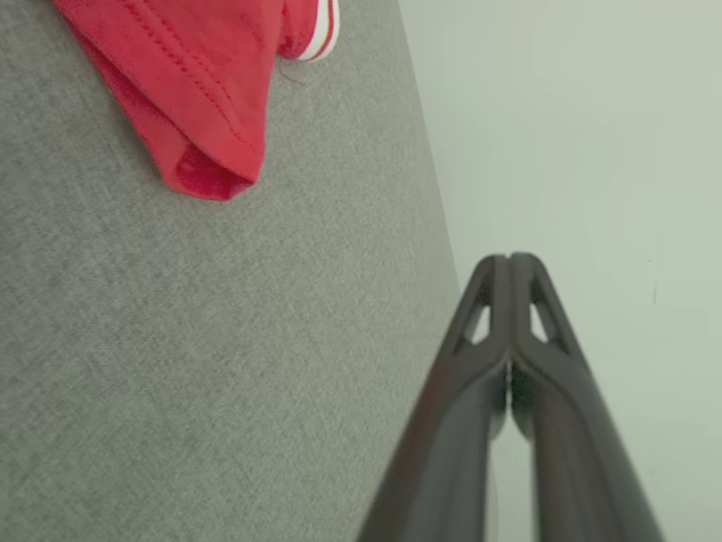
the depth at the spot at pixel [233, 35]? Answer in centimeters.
around 16 cm
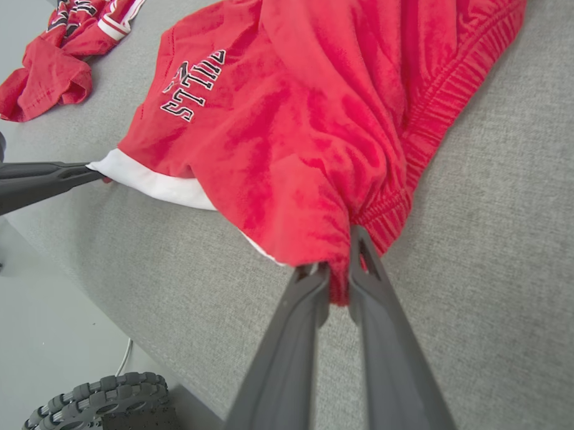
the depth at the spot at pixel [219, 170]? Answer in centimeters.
around 16 cm
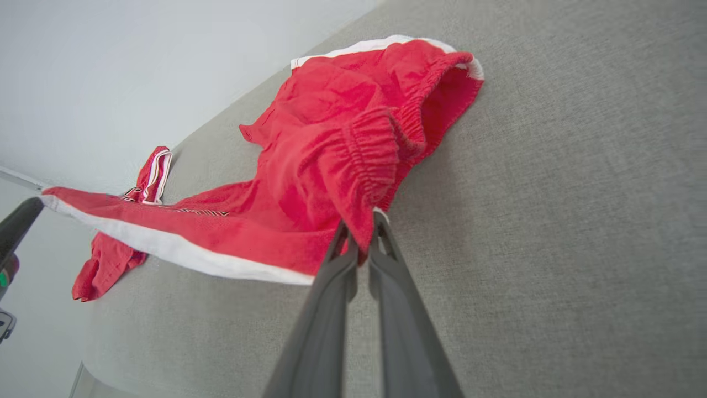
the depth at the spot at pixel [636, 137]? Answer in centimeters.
around 13 cm
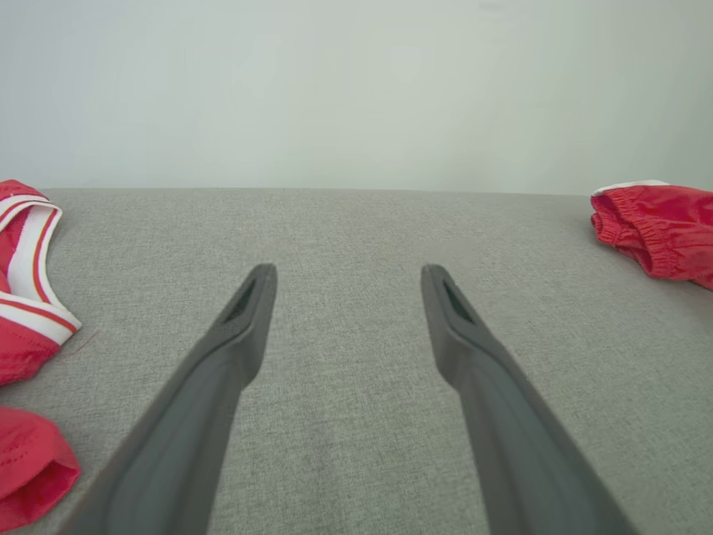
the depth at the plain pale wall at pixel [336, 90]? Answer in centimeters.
around 48 cm
